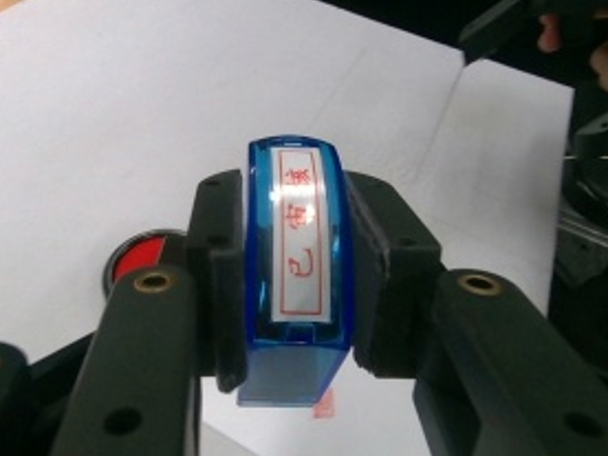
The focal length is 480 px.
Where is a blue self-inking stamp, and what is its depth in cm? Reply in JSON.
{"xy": [298, 239], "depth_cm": 10.0}
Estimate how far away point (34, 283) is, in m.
0.27
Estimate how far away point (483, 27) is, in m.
0.29
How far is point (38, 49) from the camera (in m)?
0.40
